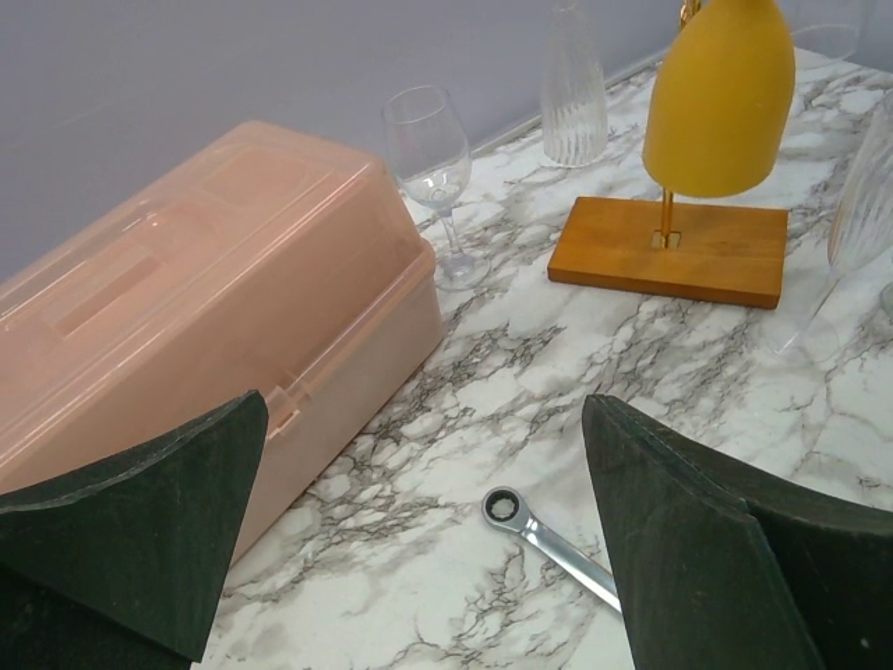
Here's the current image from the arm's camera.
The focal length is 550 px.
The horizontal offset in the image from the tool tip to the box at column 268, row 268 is 11.5 cm left.
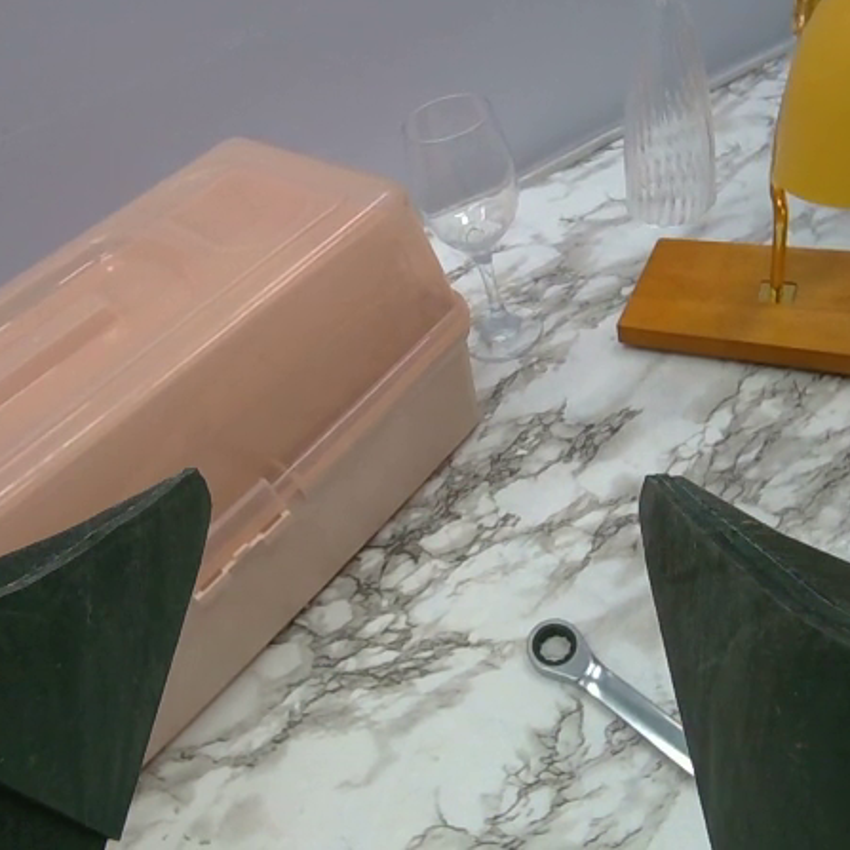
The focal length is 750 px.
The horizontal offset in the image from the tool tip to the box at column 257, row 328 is 9.9 cm left.
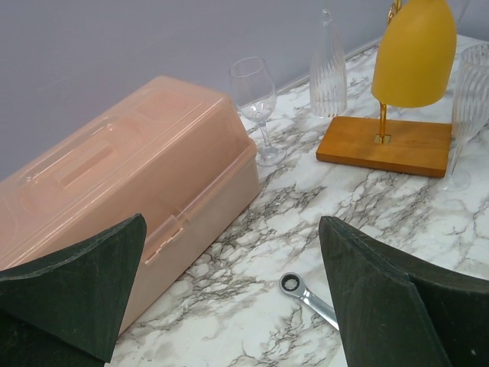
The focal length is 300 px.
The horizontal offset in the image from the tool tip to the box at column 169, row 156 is 9.3 cm left.
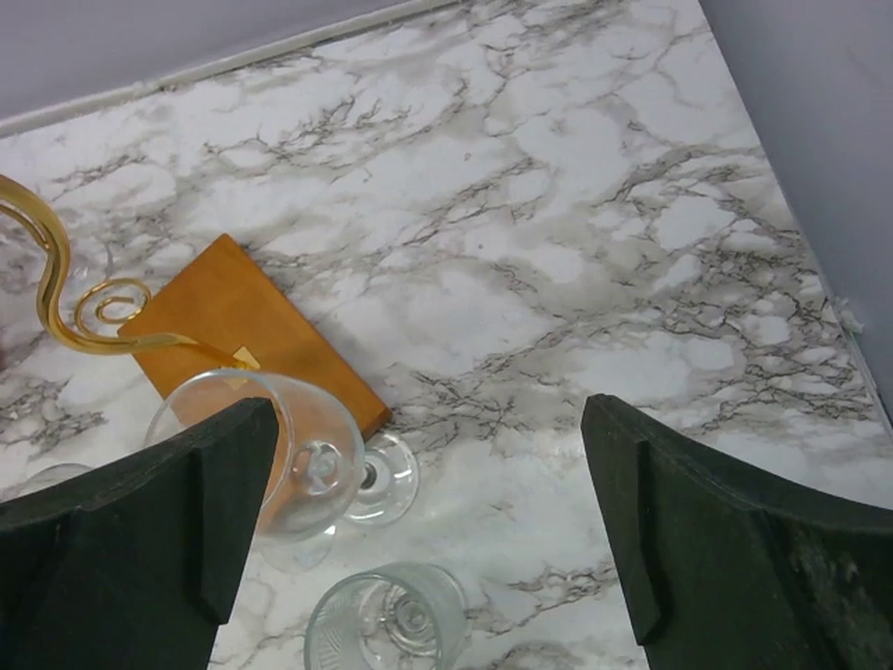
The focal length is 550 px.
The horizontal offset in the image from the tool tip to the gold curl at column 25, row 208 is 16.6 cm left.
